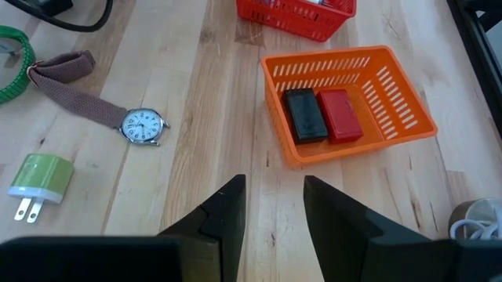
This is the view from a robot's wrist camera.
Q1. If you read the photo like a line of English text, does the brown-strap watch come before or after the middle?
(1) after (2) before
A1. (2) before

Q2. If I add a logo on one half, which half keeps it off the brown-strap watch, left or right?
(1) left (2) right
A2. (2) right

